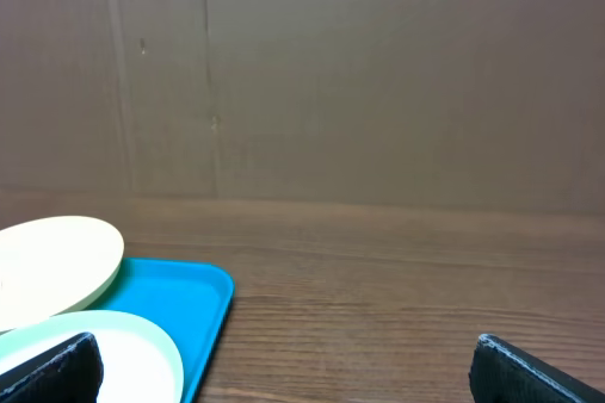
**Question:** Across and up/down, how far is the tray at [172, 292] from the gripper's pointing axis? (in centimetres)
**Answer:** Move 11.9 cm left and 17.4 cm down.

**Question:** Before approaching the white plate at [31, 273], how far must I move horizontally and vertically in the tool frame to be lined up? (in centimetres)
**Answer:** Move 28.0 cm left and 16.5 cm down.

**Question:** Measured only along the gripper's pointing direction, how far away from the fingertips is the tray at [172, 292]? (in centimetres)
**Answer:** Approx. 26.3 cm.

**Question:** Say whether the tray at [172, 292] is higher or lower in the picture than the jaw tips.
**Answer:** The tray at [172, 292] is higher in the picture.

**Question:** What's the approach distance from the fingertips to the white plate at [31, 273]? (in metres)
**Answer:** That'd be 0.283 m.

